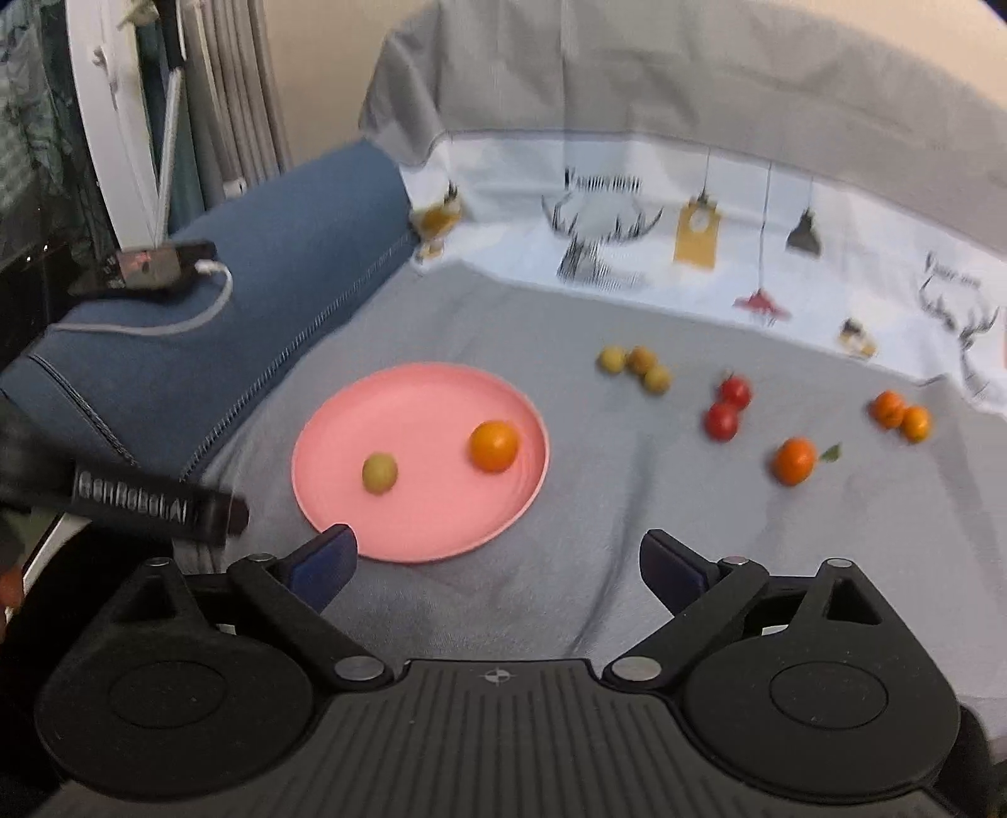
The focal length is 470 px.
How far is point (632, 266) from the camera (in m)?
0.599
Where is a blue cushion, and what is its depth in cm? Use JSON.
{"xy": [252, 302], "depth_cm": 37.9}
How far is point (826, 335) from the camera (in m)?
0.490
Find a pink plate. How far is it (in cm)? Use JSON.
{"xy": [415, 523], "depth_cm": 33.2}
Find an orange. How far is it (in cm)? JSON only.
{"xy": [494, 445], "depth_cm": 34.8}
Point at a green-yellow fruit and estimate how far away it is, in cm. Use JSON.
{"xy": [379, 474], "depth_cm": 34.6}
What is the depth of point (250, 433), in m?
0.370
